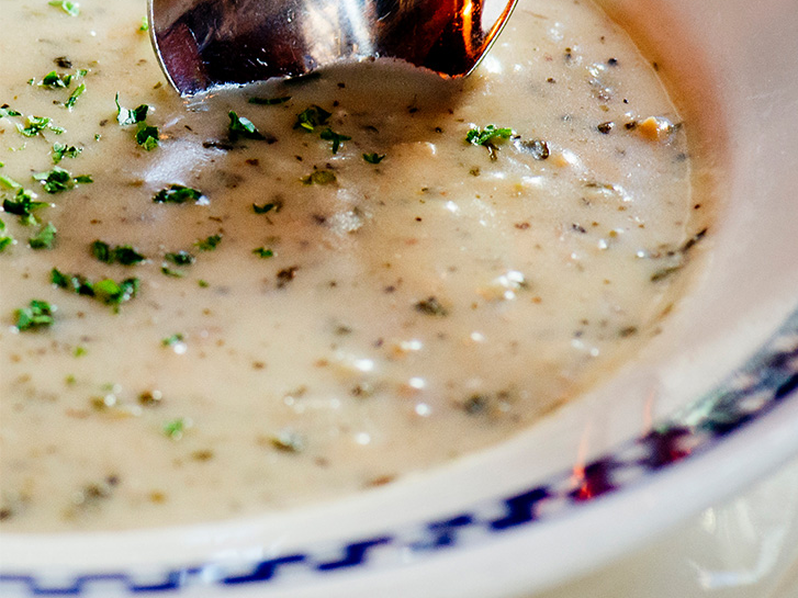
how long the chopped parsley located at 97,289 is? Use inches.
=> 0.4 in.
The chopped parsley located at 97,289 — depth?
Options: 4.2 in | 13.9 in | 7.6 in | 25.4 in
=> 7.6 in
